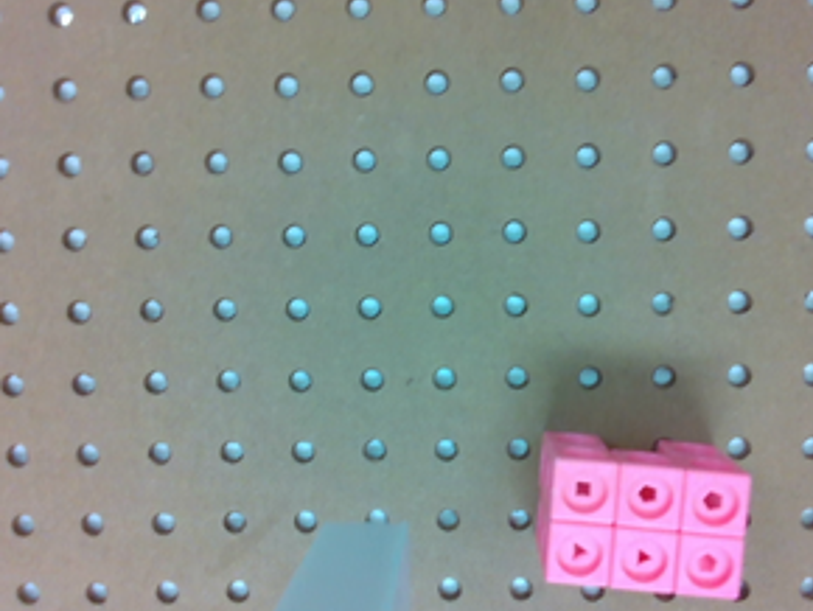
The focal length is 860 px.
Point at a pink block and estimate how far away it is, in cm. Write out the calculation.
Position in the image: (643, 553)
Endpoints: (615, 558), (674, 563)
Apparent size = sqrt((674 - 615)^2 + (563 - 558)^2) = 59 px
Actual size: about 1.7 cm
Depth = focal length * actual size / apparent size = 860 * 1.7 / 59 = 24.8 cm
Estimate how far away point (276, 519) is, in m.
0.296
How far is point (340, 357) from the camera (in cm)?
29.0
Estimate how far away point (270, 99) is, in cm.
28.4
